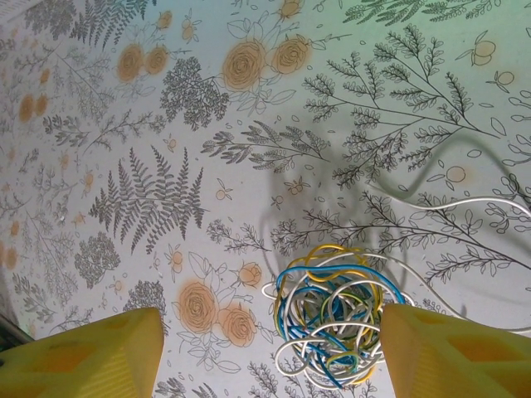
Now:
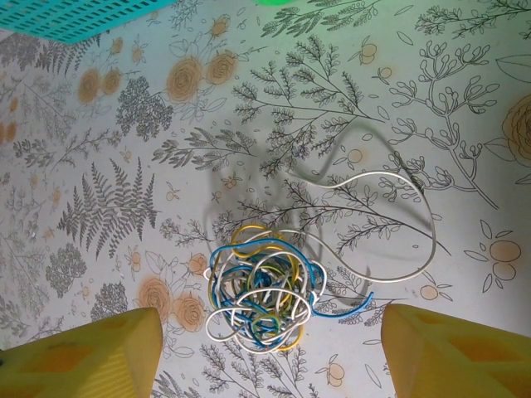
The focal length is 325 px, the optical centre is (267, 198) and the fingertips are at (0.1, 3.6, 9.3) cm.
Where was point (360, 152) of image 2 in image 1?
[463, 170]
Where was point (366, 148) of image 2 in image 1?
[471, 166]
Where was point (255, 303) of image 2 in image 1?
[330, 333]
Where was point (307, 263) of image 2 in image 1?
[399, 296]
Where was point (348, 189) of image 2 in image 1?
[445, 212]
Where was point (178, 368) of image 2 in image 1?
[221, 383]
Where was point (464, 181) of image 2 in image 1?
out of view
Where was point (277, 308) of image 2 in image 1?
[357, 343]
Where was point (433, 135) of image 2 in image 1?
out of view
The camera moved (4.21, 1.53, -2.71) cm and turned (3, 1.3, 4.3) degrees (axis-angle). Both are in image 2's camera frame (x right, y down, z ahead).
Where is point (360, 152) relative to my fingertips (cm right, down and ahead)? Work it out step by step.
In image 1: (463, 170)
Lens distortion: small
With the camera's turn undone = (463, 170) rotated by (-3, -1.3, -4.3) degrees = (450, 173)
Parallax in x = 450 - 360 = 90 px
Pixels from centre = 450 - 267 = 183 px
Depth = (focal length * move right - pixels from centre * move ahead) / parallax = (325 * 4.21 - 183 * (-2.71)) / 90 = (1368.25 - (-495.93)) / 90 = 1864.18 / 90 = 20.7 cm
Right of the camera = (x - centre x) * depth / focal length = (360 - 267) * 20.7 / 325 = 5.9 cm
Down from the camera = (y - centre y) * depth / focal length = (152 - 198) * 20.7 / 325 = -2.9 cm
From the fingertips = (right, down, depth) - fingertips = (5.9, -2.9, 20.7) - (0.1, 3.6, 9.3) = (5.8, -6.5, 11.4) cm
Between the fingers? no
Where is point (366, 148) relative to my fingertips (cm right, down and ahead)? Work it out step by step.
In image 1: (471, 166)
Lens distortion: small
With the camera's turn undone = (471, 166) rotated by (-3, -1.3, -4.3) degrees = (458, 169)
Parallax in x = 458 - 366 = 92 px
Pixels from centre = 458 - 267 = 191 px
Depth = (focal length * move right - pixels from centre * move ahead) / parallax = (325 * 4.21 - 191 * (-2.71)) / 92 = (1368.25 - (-517.61)) / 92 = 1885.86 / 92 = 20.5 cm
Right of the camera = (x - centre x) * depth / focal length = (366 - 267) * 20.5 / 325 = 6.2 cm
Down from the camera = (y - centre y) * depth / focal length = (148 - 198) * 20.5 / 325 = -3.2 cm
From the fingertips = (right, down, depth) - fingertips = (6.2, -3.2, 20.5) - (0.1, 3.6, 9.3) = (6.1, -6.8, 11.2) cm
Between the fingers? no
